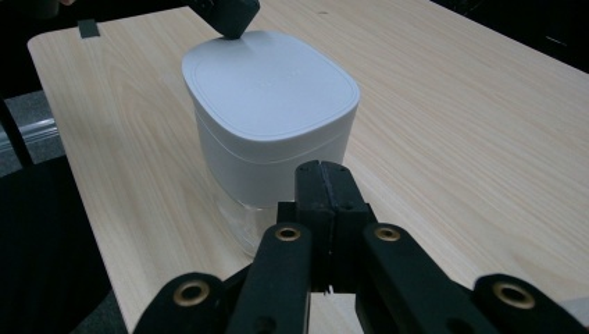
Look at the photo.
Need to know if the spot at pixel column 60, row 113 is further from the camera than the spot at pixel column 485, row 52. No.
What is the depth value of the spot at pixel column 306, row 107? I'd say 135 millimeters.
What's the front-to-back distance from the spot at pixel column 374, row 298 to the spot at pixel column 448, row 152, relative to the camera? Around 224 millimeters, I think.
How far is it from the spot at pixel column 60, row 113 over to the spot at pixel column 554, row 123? 516 millimeters
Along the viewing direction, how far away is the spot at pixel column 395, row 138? Somewhere near 296 millimeters.
